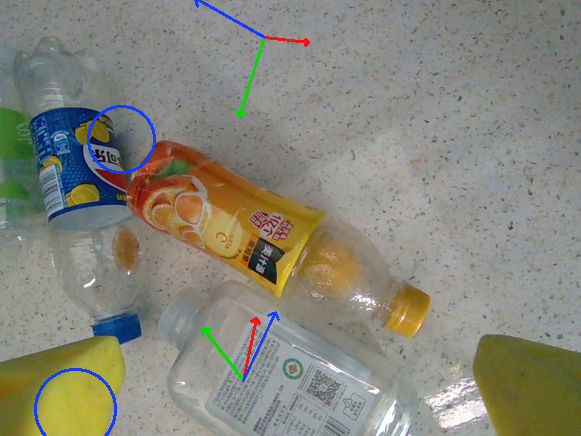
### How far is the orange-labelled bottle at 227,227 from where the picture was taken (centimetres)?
21.7 cm

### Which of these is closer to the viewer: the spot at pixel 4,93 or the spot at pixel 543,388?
The spot at pixel 543,388

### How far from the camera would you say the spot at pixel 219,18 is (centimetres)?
30.0 cm

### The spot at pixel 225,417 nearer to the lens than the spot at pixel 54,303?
Yes

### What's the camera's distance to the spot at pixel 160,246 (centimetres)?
28.7 cm

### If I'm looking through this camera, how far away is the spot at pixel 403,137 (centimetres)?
26.1 cm

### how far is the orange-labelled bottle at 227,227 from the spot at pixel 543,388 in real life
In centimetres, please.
17.4 cm

